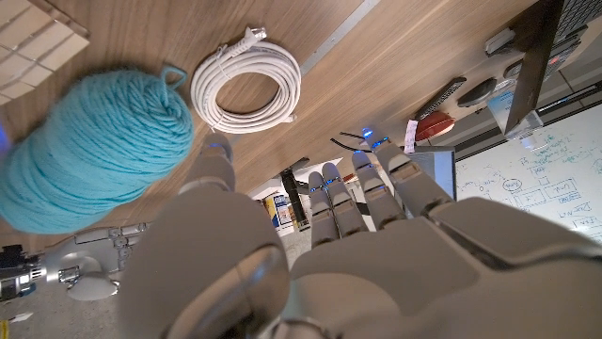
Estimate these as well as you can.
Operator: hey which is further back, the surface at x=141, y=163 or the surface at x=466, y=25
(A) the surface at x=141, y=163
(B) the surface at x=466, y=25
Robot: (B)
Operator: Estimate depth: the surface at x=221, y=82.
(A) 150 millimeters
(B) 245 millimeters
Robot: (B)
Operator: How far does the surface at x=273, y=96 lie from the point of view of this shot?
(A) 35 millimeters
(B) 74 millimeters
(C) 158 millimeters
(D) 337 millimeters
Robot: (D)
